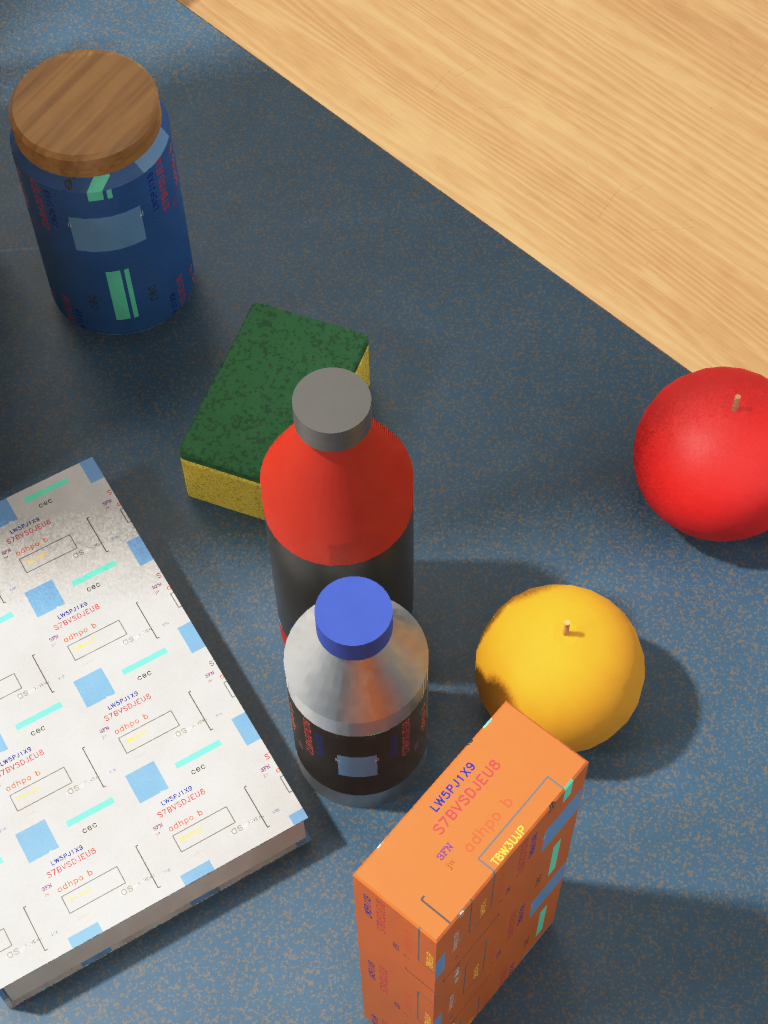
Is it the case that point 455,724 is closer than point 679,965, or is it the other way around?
point 679,965

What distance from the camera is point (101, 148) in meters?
0.797

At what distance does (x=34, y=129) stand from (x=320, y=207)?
0.194m

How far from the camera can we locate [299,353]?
0.854 meters

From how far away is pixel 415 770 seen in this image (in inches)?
30.51

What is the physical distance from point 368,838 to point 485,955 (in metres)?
0.122

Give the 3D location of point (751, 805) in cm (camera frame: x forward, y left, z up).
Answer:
(77.8, -16.1, -12.8)

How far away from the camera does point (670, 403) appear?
2.646 feet

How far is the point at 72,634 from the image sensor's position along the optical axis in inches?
31.25

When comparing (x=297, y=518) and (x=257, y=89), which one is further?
(x=257, y=89)

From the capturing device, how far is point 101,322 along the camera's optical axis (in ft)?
2.938

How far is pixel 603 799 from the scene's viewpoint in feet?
2.559

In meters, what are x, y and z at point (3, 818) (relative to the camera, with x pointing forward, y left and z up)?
(0.750, 0.161, -0.129)

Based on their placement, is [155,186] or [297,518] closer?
[297,518]

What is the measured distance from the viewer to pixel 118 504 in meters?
0.828

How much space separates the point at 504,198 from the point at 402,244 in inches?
47.30

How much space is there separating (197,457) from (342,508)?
0.151 meters
